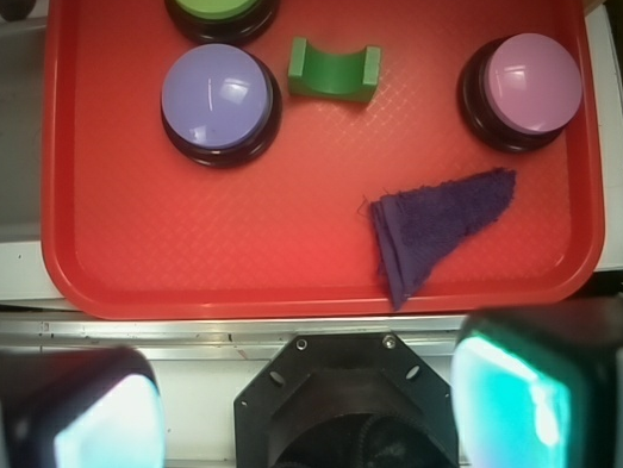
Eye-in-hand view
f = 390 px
[request] Report the depth value at the spot at pixel (x=346, y=192). Tell me briefly.
[reply] Somewhere near 28.8 cm.
[request] Estimate the camera's range to the spot at pixel (x=103, y=179). Tell me briefly.
[reply] 28.4 cm or so.
[request] What depth does the camera see the spot at pixel (x=26, y=239) at? Tell me briefly.
[reply] Looks like 28.2 cm.
[request] So how far away from us is the spot at pixel (x=172, y=218) in this picture? Tell me briefly.
[reply] Close to 28.4 cm.
[request] How far from the camera would you say the spot at pixel (x=38, y=260) is? Tell me briefly.
[reply] About 28.2 cm.
[request] From where this photo was taken, how far away is the spot at pixel (x=296, y=54)? Tell me briefly.
[reply] Around 25.9 cm.
